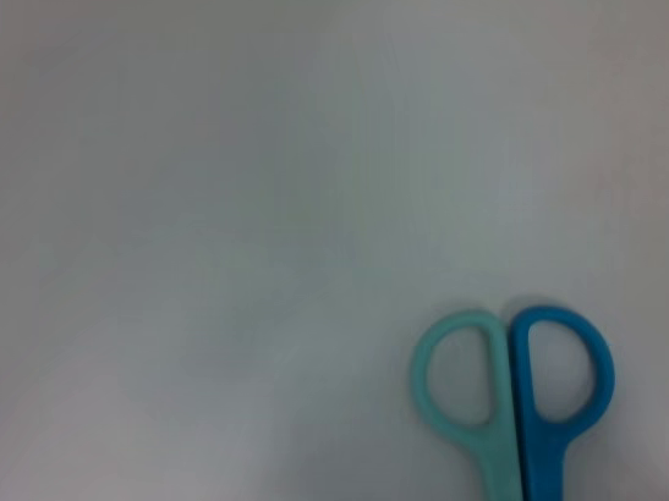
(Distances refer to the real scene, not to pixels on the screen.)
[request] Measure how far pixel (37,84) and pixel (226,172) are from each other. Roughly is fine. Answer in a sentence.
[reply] The direct distance between pixel (37,84) and pixel (226,172) works out to 6 centimeters.
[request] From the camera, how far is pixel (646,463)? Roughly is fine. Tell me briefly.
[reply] The z-distance from the camera to pixel (646,463) is 19 centimeters.
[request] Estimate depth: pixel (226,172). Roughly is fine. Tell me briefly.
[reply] The range from the camera to pixel (226,172) is 21 centimeters.
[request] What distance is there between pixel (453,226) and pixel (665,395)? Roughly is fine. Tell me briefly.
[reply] distance from pixel (453,226) to pixel (665,395) is roughly 7 centimeters
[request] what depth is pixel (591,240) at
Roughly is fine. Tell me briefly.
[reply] Measured from the camera, pixel (591,240) is 20 centimeters away.
